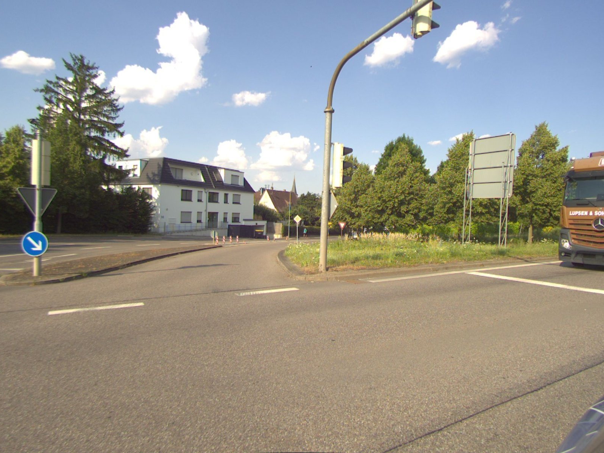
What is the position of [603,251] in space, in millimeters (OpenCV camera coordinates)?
(9130, 741, 11397)

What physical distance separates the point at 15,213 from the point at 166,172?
20.0m

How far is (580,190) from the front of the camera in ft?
42.7

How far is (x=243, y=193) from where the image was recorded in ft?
203

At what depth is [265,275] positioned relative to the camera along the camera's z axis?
403 inches

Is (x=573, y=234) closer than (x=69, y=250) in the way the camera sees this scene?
Yes

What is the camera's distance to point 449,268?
11.3 m

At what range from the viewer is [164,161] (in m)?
49.8

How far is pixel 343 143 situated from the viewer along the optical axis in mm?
9871

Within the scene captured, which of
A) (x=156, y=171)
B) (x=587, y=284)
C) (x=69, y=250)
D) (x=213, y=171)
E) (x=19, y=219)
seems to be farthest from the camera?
(x=213, y=171)

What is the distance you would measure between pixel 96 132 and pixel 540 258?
4345 centimetres

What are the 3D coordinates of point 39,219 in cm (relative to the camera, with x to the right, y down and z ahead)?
(-2303, -59, 3285)

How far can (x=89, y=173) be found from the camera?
3269cm

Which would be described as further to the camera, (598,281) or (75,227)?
(75,227)

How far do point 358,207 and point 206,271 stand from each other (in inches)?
1187

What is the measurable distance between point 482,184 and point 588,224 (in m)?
6.89

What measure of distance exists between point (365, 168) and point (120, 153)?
26103 millimetres

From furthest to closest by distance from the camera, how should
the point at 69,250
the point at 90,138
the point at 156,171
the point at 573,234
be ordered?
the point at 156,171 > the point at 90,138 > the point at 69,250 > the point at 573,234

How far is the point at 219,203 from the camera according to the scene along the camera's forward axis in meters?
57.3

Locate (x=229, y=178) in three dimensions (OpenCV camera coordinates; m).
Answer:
(-11.55, -7.39, 59.46)

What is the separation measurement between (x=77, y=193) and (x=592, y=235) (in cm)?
3477

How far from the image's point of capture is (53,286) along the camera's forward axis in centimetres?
837

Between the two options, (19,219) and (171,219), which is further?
(171,219)
